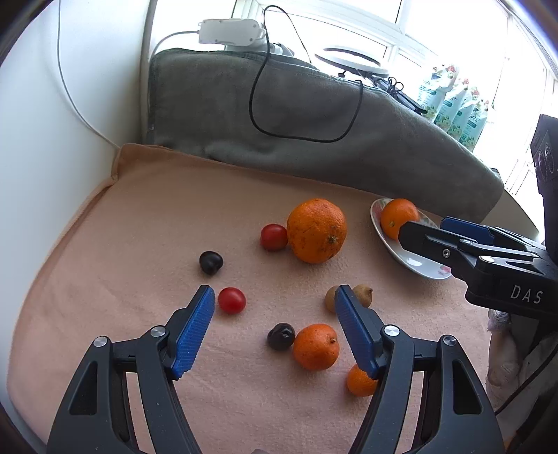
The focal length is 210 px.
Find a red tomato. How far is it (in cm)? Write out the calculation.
Location: (274, 234)
Edge pixels: (274, 224), (274, 251)
Apparent span = 251 - 224 = 27 px
Physical span ≈ 3.0 cm
Distance from the camera = focal length · physical span / apparent span = 210 · 3.0 / 27 = 23.3 cm
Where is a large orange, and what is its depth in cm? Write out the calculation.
Location: (316, 226)
Edge pixels: (290, 245), (344, 215)
Apparent span = √((344 - 290)² + (245 - 215)²) = 62 px
Physical span ≈ 6.6 cm
Distance from the camera = focal length · physical span / apparent span = 210 · 6.6 / 62 = 22.4 cm
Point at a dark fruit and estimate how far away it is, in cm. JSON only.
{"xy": [281, 336], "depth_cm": 15.9}
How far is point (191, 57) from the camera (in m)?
0.23
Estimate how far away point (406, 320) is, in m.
0.21
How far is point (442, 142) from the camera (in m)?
0.28
